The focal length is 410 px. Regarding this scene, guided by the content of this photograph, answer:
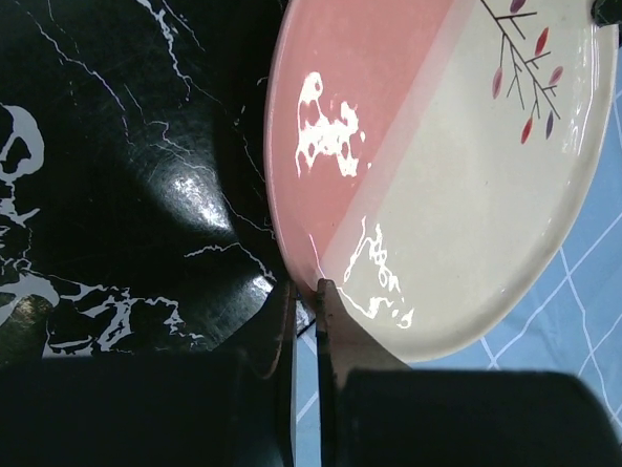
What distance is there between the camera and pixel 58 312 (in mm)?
136

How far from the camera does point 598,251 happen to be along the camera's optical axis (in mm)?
281

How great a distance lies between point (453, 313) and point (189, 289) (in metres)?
0.136

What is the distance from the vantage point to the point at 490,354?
245mm

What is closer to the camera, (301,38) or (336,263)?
(301,38)

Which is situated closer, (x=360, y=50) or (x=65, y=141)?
(x=65, y=141)

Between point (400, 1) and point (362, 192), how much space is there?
7.4cm

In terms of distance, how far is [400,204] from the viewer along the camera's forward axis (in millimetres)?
177

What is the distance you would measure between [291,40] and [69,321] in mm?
120

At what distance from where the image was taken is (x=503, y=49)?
0.620 feet

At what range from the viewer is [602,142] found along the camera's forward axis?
233 mm

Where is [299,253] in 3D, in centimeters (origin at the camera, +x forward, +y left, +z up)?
(14.9, 0.4, -0.7)

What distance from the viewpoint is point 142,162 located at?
0.139 metres

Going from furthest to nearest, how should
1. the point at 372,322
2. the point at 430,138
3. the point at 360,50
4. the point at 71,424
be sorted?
the point at 430,138 → the point at 360,50 → the point at 372,322 → the point at 71,424

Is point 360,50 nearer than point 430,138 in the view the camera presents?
Yes

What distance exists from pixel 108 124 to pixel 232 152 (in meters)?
0.042

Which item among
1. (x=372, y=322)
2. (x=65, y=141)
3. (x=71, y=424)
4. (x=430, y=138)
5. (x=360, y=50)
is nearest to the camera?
(x=71, y=424)

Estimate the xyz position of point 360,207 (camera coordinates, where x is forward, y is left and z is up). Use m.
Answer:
(0.166, -0.020, 0.011)

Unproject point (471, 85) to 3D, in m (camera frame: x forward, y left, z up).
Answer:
(0.184, -0.073, 0.067)

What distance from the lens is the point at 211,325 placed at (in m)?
0.162

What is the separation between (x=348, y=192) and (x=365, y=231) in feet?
0.064

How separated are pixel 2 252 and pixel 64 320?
2.9 cm

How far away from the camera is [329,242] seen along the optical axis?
0.533 ft
